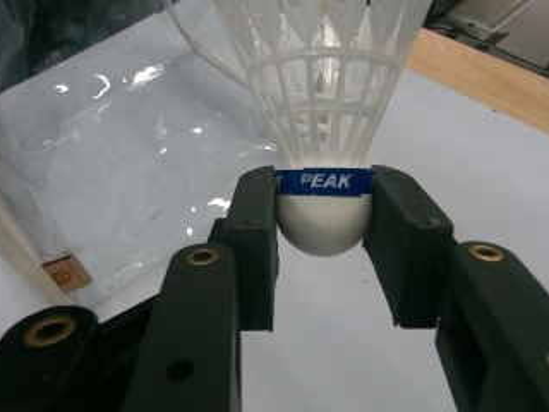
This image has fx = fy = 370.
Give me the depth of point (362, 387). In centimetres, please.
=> 21.6
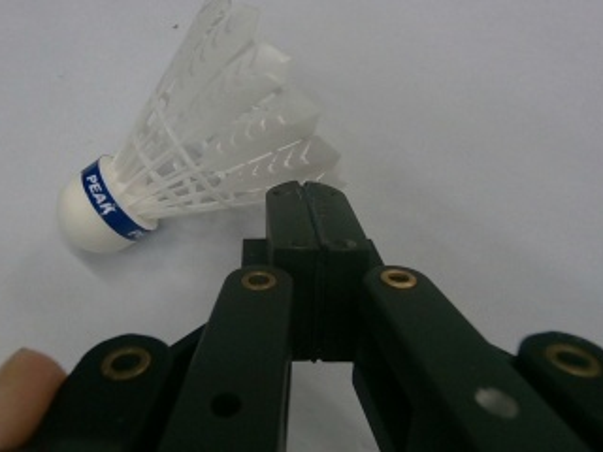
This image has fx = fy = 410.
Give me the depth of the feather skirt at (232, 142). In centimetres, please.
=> 10.1
